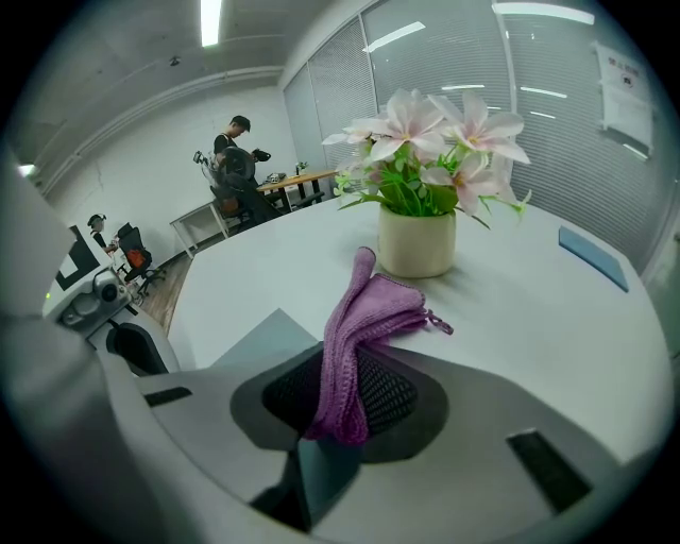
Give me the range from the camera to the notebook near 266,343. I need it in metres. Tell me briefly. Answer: 0.140 m or so.
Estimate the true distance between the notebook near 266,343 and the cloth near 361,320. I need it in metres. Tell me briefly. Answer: Estimated: 0.103 m.
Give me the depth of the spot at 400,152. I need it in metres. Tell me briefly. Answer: Depth: 0.111 m.
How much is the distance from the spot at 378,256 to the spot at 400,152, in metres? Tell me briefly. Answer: Best guess: 0.136 m.
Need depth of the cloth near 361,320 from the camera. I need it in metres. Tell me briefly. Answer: Somewhere near 0.100 m.
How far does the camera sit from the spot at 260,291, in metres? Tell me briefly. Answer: Looks like 0.216 m.
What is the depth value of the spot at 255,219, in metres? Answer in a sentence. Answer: It's about 1.884 m away.
